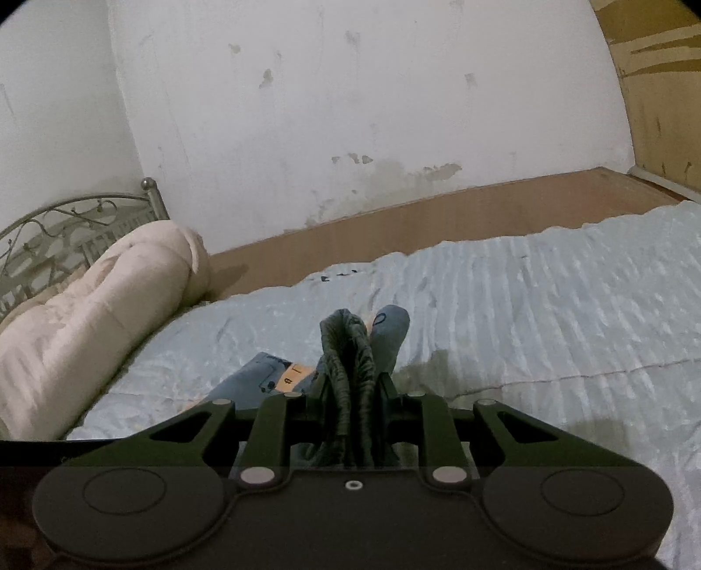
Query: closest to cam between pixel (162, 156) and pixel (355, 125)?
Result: pixel (355, 125)
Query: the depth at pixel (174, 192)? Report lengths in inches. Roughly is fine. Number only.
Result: 60
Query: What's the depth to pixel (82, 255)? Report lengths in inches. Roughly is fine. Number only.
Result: 45
